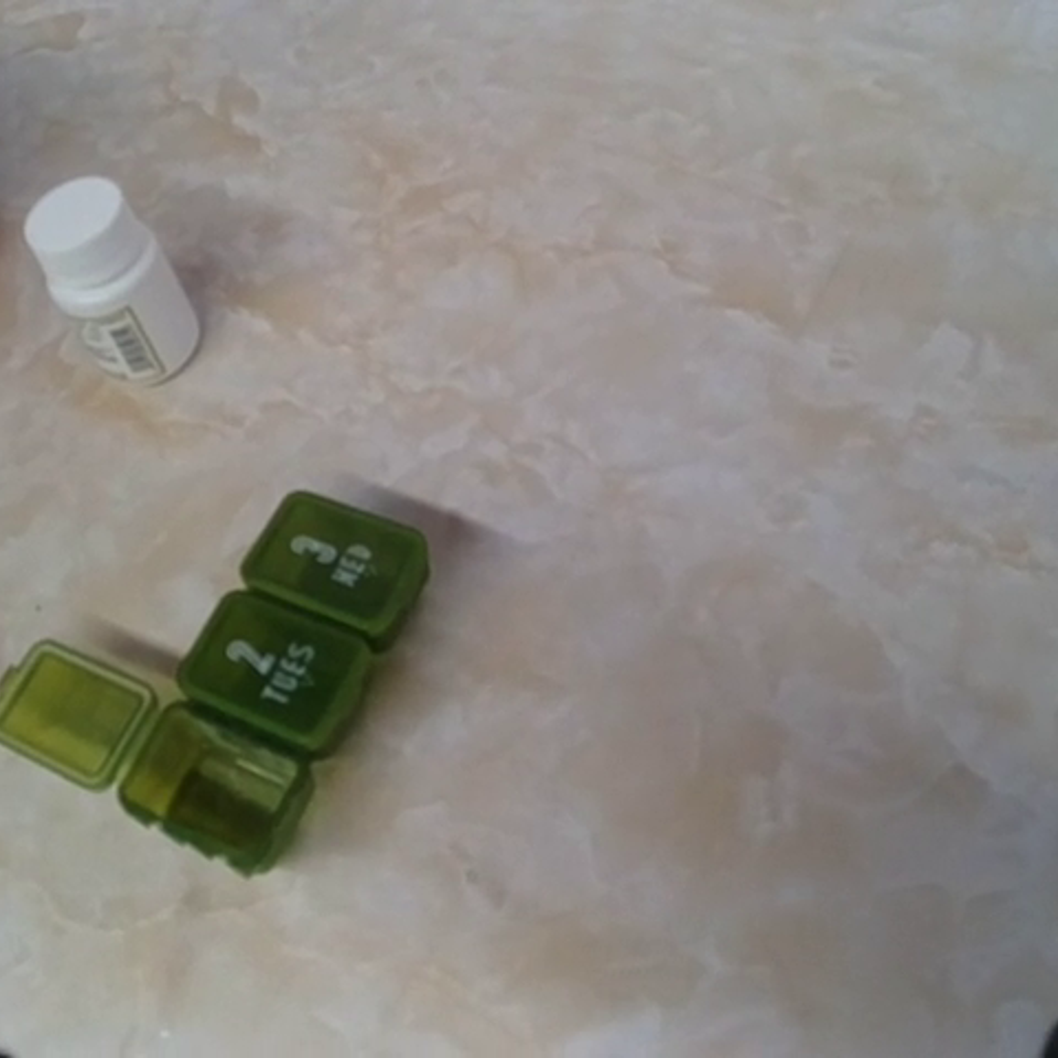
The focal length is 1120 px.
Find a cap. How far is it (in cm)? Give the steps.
Location: (84, 236)
Edges: (40, 264), (126, 205)
Apparent span = √((126 − 40)² + (264 − 205)²) = 104 px
Real span ≈ 2.8 cm
Distance from the camera = focal length × real span ÷ apparent span = 1120 × 2.8 ÷ 104 = 30.2 cm
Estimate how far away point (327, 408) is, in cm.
31.5
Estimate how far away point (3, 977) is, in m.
0.246
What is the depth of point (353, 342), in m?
0.326
